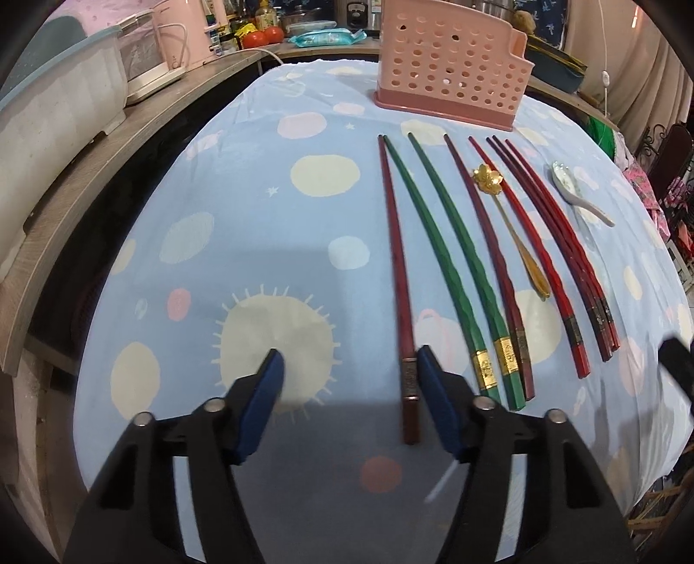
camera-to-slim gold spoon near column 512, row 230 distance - 163 mm
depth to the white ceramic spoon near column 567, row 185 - 197 mm
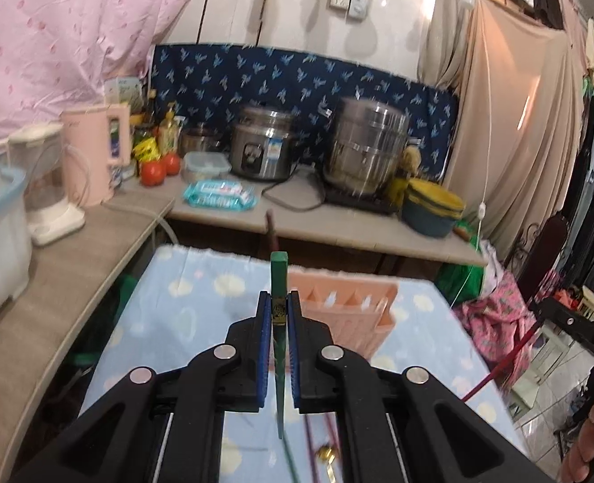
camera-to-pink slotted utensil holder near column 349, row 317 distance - 323 mm
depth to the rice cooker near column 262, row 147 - 885 mm
